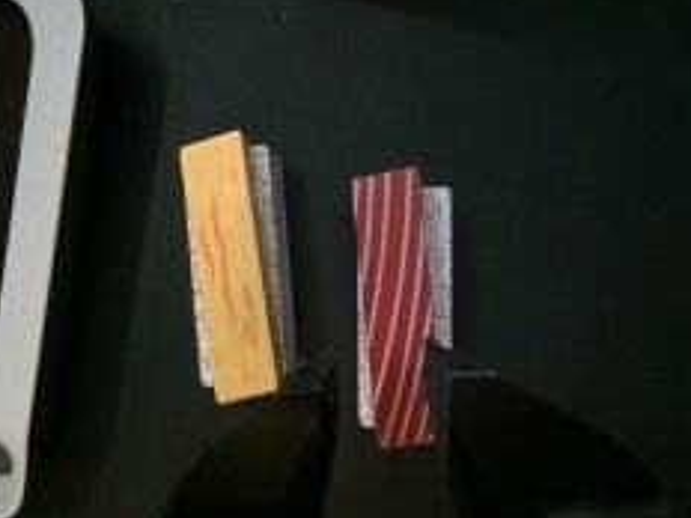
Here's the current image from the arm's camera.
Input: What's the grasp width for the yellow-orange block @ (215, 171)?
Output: Roughly 2.4 cm
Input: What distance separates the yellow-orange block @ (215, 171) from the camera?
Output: Roughly 17.6 cm
